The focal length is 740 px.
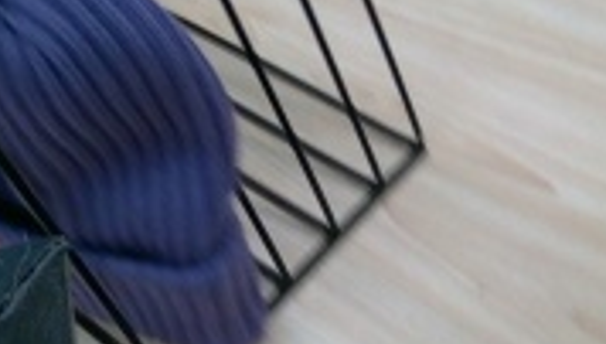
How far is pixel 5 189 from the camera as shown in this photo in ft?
0.829

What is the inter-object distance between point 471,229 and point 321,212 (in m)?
0.064

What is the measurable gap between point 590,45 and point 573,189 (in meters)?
0.100

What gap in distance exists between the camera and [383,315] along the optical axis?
0.286 meters

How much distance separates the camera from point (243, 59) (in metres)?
0.386

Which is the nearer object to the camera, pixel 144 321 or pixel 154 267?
pixel 154 267

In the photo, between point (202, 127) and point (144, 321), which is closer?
point (202, 127)

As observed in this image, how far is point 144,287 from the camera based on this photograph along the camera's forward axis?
246 millimetres

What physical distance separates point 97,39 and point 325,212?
0.142 meters

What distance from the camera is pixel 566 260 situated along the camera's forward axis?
11.75 inches

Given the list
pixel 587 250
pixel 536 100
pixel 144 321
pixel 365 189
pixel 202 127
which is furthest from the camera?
pixel 536 100

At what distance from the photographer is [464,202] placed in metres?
0.321

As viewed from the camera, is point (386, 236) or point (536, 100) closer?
point (386, 236)

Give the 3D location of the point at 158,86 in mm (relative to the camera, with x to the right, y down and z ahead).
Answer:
(-39, -23, 203)

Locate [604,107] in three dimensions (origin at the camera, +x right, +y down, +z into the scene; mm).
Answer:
(145, -31, 355)

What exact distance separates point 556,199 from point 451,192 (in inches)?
1.79

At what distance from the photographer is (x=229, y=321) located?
0.257 m

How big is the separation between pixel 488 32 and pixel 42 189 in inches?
10.05

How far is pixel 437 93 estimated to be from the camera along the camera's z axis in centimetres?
36.6

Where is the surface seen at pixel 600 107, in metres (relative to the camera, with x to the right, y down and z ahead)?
(0.143, -0.031, 0.355)

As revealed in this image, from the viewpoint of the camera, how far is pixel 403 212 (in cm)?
31.8

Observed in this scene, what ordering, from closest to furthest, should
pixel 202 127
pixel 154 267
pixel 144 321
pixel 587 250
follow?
pixel 202 127 → pixel 154 267 → pixel 144 321 → pixel 587 250

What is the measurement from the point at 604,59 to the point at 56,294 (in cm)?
34.9
